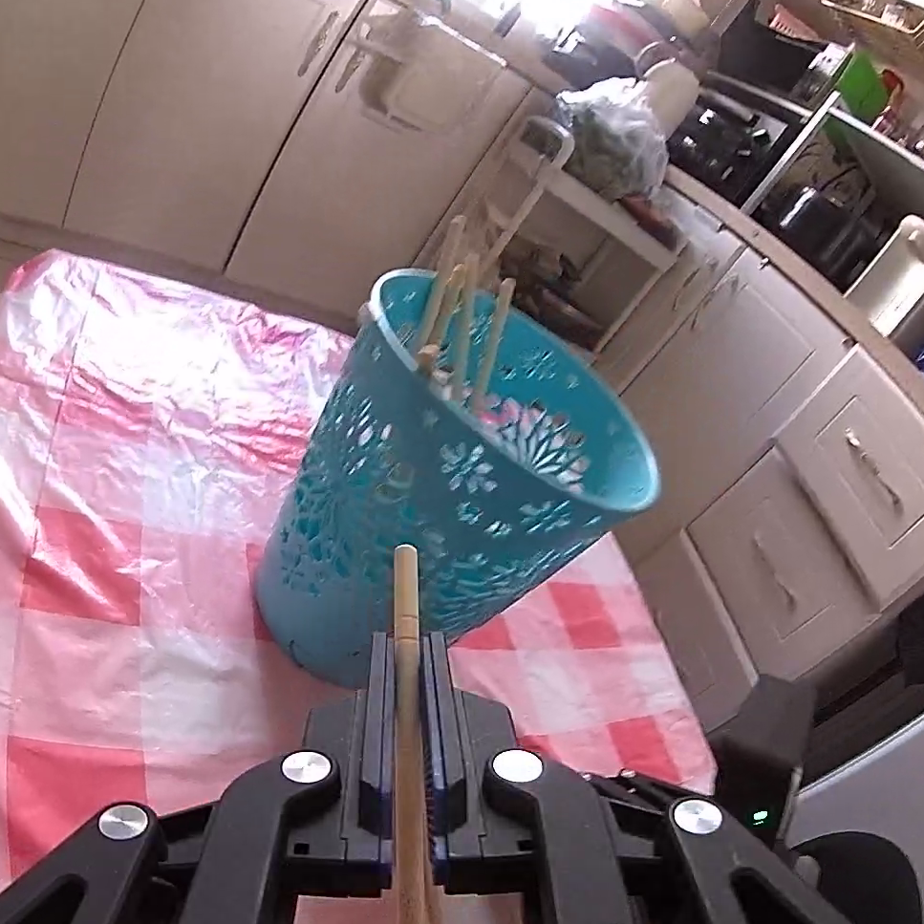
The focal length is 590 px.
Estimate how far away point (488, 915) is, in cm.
21.8
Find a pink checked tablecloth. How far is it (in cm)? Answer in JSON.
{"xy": [67, 606], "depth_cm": 22.2}
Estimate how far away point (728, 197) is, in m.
1.102
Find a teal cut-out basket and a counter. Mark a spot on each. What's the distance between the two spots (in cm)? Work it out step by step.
Teal cut-out basket: at (458, 474), depth ≈ 17.6 cm
Counter: at (824, 300), depth ≈ 74.2 cm
Gap across the image ≈ 76.0 cm
Depth gap = 74.2 - 17.6 = 56.6 cm
Distance = √(gap across the image² + depth gap²) = √(76.0² + 56.6²) = 94.8 cm
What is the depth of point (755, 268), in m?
0.880
